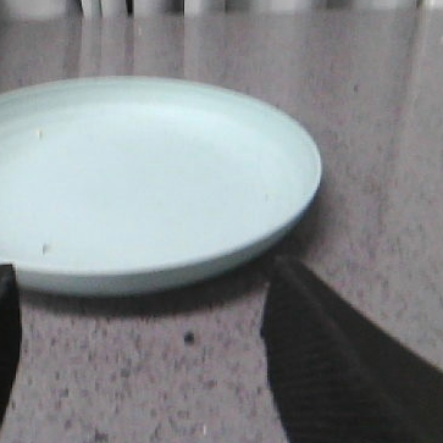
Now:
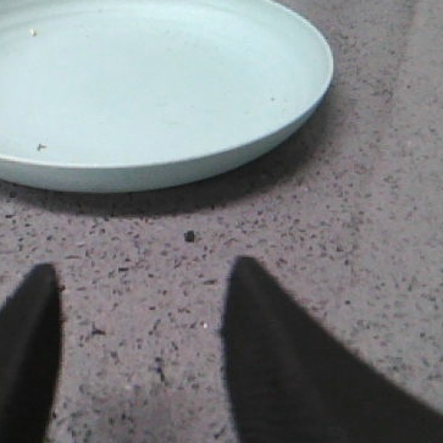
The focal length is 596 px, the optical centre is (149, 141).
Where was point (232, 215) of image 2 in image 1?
[230, 315]
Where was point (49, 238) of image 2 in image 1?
[53, 341]
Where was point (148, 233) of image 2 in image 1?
[149, 335]
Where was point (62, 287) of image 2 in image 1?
[66, 390]
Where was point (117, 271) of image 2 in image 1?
[119, 375]
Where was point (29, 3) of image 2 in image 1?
[36, 106]
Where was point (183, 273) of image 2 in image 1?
[183, 376]
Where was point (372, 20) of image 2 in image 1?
[360, 117]
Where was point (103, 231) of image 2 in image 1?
[105, 333]
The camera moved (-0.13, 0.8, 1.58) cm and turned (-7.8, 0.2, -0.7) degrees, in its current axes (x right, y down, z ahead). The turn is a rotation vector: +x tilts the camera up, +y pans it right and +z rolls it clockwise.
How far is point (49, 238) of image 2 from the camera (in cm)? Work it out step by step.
In image 1: (53, 341)
Lens distortion: small
With the camera's turn undone = (53, 341) rotated by (7.8, -0.2, 0.7) degrees = (52, 253)
Shift in y = 253 - 238 = 15 px
Pixels from centre = 253 - 141 = 112 px
Depth = (focal length * move down - pixels from centre * move ahead) / shift = (596 * 0.8 - 112 * 1.58) / 15 = (476.8 - 176.96) / 15 = 299.84 / 15 = 20.0 cm
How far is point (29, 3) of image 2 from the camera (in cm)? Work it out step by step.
In image 1: (36, 106)
Lens distortion: small
With the camera's turn undone = (36, 106) rotated by (7.8, -0.2, 0.7) degrees = (33, 22)
Shift in y = 22 - 3 = 19 px
Pixels from centre = 22 - 141 = -119 px
Depth = (focal length * move down - pixels from centre * move ahead) / shift = (596 * 0.8 - (-119) * 1.58) / 19 = (476.8 - (-188.02)) / 19 = 664.82 / 19 = 35.0 cm
